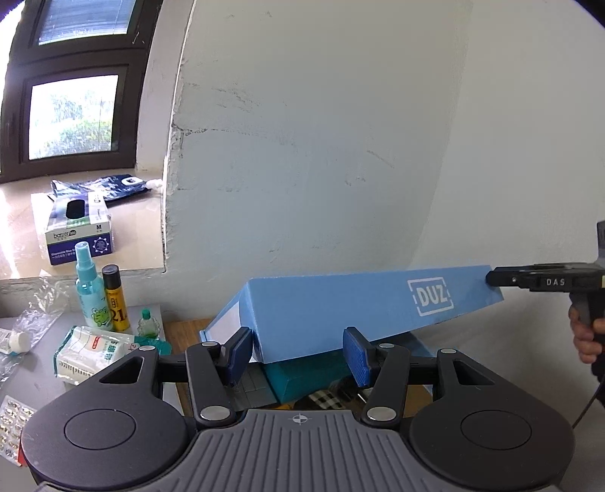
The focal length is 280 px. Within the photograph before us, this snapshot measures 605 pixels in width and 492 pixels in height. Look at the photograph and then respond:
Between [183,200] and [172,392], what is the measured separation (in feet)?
0.883

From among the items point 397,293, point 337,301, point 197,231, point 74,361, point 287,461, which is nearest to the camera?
point 287,461

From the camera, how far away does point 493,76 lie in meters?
0.419

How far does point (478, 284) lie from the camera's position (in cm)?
26.0

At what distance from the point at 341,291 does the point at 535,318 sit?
51.0cm

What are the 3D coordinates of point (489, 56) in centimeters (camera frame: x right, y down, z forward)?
(43.6, -47.6, 40.8)

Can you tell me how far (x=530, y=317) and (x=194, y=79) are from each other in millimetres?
716

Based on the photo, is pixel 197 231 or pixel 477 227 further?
pixel 477 227

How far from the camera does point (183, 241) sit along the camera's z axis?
0.422 meters

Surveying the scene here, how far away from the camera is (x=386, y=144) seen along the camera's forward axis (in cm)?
50.0

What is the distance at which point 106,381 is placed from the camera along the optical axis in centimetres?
6.6

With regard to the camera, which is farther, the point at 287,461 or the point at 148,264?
the point at 148,264

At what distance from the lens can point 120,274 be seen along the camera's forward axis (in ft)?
1.309

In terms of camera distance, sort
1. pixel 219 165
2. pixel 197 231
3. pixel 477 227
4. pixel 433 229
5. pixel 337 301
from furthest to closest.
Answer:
pixel 433 229 → pixel 477 227 → pixel 197 231 → pixel 219 165 → pixel 337 301

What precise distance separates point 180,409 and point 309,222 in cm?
37.3

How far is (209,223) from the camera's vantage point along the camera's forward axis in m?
0.428

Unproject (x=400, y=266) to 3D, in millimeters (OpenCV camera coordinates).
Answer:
(259, 7, 700)

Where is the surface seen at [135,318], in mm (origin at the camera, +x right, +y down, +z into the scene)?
(-252, 85, 376)

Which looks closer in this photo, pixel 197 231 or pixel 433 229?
pixel 197 231

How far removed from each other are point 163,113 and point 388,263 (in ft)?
3.167

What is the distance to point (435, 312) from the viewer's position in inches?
8.20

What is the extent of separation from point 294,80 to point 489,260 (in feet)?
1.694

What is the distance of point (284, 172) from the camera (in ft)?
1.447
